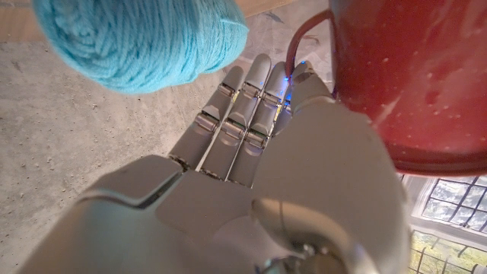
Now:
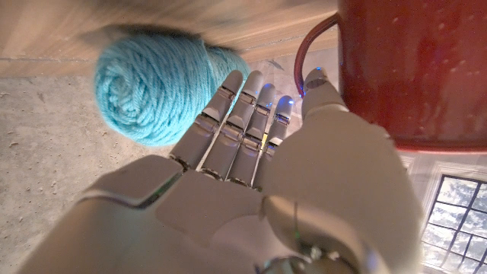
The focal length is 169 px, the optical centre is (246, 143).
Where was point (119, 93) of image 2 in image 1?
[65, 10]
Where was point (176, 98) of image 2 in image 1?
[140, 17]
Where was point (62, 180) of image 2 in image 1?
[57, 155]
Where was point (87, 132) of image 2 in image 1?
[76, 105]
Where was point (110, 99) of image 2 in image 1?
[57, 22]
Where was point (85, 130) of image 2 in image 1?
[73, 103]
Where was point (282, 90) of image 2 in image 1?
[282, 48]
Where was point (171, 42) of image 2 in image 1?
out of view
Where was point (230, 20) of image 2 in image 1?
out of view
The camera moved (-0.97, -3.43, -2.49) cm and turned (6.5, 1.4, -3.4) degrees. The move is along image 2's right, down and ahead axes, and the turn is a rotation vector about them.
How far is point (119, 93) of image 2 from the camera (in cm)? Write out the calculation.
Match in image 1: (65, 10)
Lens distortion: small, but non-square pixels can throw off triangulation
Estimated depth ≈ 13.6 cm
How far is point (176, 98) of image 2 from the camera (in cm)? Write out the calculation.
Match in image 1: (140, 17)
Lens distortion: small, but non-square pixels can throw off triangulation
Estimated depth ≈ 14.8 cm
